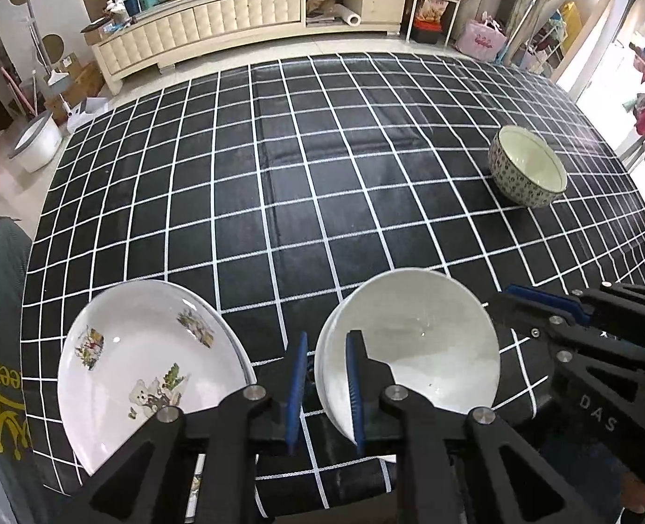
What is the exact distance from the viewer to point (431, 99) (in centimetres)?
34.8

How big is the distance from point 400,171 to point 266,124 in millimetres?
167

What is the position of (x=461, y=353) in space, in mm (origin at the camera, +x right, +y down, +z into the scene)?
(83, 55, 152)

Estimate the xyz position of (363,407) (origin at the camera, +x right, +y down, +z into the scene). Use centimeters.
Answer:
(1.1, 4.1, 7.3)

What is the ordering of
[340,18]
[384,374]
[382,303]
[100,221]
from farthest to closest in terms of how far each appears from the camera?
[340,18]
[100,221]
[382,303]
[384,374]

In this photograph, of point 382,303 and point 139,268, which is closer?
point 382,303

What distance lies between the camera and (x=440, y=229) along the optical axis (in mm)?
258

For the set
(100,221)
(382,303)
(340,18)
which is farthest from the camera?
(340,18)

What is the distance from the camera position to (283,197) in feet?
0.88

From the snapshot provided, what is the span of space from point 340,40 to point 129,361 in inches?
66.31

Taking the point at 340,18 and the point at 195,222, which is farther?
the point at 340,18

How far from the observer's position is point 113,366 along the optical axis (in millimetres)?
175

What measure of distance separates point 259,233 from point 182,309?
0.328ft

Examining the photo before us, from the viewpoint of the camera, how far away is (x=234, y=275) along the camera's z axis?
235mm

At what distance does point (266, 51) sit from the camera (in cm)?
115.9

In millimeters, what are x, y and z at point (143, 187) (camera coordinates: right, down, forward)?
(-206, -86, 274)

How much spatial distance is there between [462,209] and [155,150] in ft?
1.21

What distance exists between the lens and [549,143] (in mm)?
335

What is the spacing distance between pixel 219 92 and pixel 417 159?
294mm

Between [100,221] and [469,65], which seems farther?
[469,65]

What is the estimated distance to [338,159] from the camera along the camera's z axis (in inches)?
11.37

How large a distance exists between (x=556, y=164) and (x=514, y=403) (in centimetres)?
27.5

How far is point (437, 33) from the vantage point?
121.8cm
